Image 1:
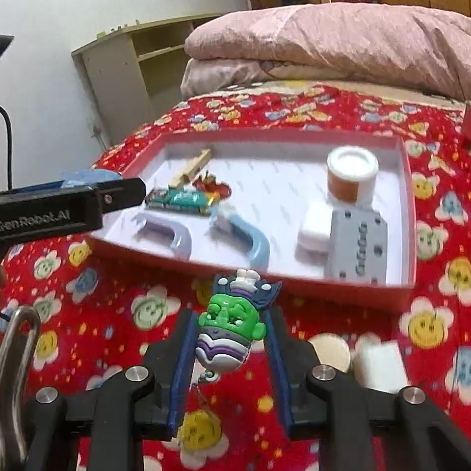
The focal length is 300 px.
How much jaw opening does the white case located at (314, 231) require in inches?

0.9 inches

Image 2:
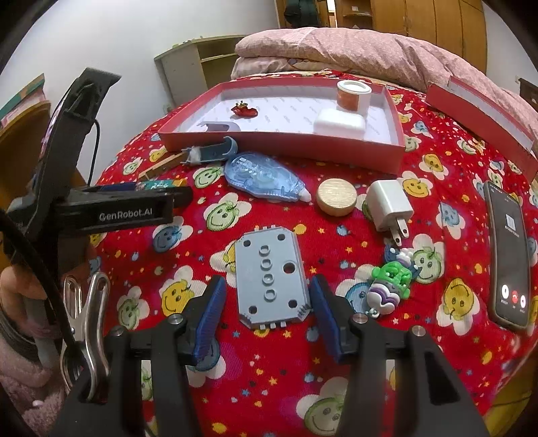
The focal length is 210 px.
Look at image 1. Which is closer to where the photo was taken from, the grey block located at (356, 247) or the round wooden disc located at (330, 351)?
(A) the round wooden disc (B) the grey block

A

